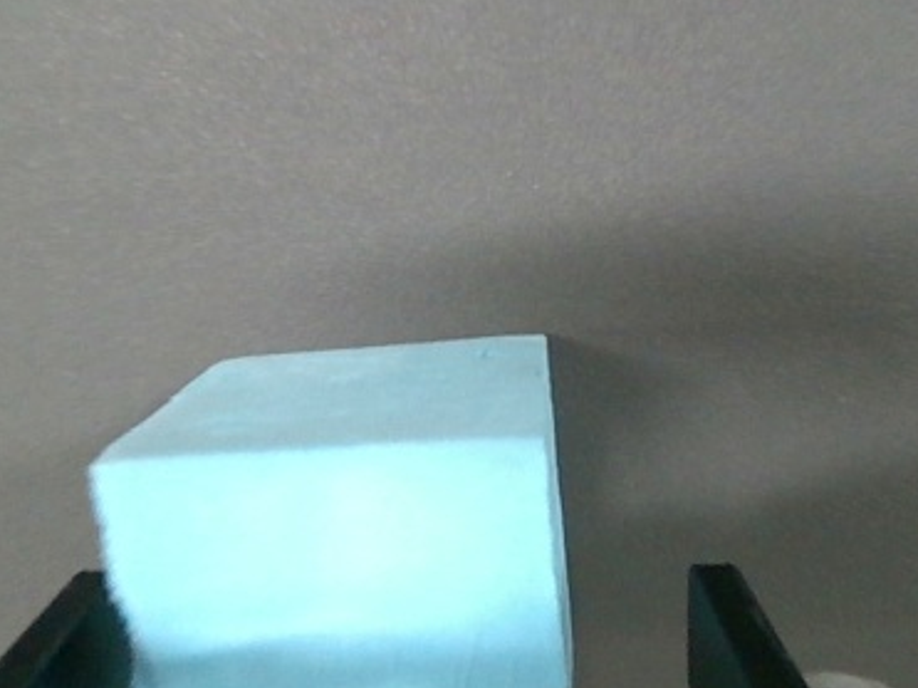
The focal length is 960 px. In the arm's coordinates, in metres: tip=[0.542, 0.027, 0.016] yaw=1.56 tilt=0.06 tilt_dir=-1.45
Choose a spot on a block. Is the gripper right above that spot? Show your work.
Block: at (342, 577)
Going straight down, the gripper lands at: (412, 630)
Error right in the picture ≈ -0.004 m
Error up in the picture ≈ 0.026 m
Picture right, in the arm's axes = (cos(yaw), sin(yaw)) = (cos(1.56), sin(1.56)) = (0.011, 1.000)
Picture up, in the arm's axes = (-sin(yaw), cos(yaw)) = (-1.000, 0.011)
Move = error right × picture right + error up × picture up = -0.004 × (0.011, 1.000) + 0.026 × (-1.000, 0.011) = (-0.026, -0.004) m
Goal = tip + move = (0.542, 0.027) + (-0.026, -0.004) = (0.516, 0.023) m
Length of the move = √((-0.026)² + (-0.004)²) = 0.026 m
Lined up (within 0.02 m)? 0.026 ≥ 0.02, so no
